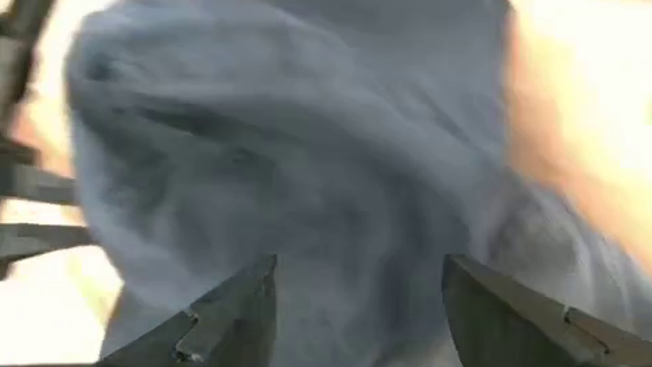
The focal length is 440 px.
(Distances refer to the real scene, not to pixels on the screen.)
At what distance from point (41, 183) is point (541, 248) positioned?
0.741 ft

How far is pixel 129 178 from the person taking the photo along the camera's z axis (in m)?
0.185

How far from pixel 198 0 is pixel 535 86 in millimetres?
145

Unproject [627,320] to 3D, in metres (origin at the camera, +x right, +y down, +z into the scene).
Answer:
(0.090, 0.041, 0.127)

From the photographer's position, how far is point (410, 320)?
16.3 centimetres

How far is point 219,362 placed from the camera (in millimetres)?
62

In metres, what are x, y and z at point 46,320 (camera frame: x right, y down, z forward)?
(-0.216, 0.106, 0.332)

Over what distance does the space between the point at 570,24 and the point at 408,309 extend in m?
0.124

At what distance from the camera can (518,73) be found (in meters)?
0.172

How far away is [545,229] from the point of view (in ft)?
0.479

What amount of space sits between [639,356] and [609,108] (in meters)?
0.122

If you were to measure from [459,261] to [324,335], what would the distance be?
8.4 centimetres

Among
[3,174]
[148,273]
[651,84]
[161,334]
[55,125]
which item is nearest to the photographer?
[161,334]

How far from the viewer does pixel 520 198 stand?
153 mm

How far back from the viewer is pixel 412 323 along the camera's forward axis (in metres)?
0.163

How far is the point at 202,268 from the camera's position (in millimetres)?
173

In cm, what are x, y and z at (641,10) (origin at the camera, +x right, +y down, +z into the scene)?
(11.0, -6.0, 15.2)

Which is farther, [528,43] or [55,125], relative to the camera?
[55,125]

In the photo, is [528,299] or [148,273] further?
[148,273]

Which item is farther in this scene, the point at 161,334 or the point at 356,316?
the point at 356,316

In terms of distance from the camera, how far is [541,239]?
0.478 feet

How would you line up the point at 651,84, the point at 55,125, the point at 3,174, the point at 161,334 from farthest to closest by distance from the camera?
the point at 55,125 → the point at 3,174 → the point at 651,84 → the point at 161,334
